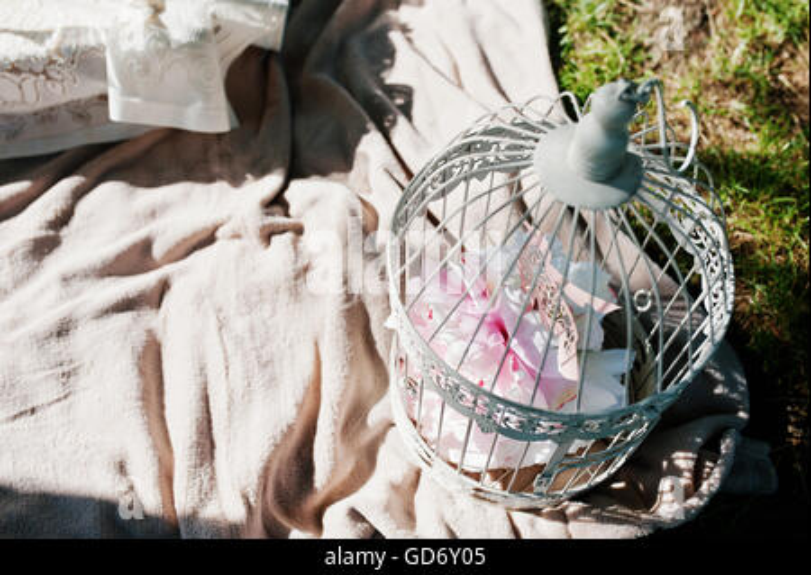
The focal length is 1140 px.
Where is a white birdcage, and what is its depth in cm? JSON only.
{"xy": [554, 291], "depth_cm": 80.6}
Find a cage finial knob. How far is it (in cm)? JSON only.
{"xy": [593, 152], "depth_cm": 66.5}
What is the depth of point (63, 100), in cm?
99.4
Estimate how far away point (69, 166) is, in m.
1.025
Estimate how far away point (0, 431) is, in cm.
89.4
